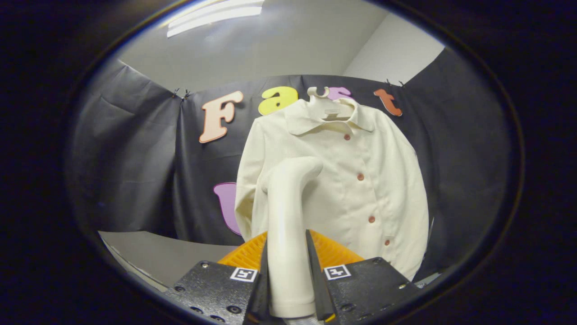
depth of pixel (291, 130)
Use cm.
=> The depth is 29.6 cm.
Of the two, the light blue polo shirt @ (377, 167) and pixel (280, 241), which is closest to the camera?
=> I don't see any light blue polo shirt in this image.
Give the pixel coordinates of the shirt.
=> (342, 180)
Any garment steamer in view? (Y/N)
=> Y
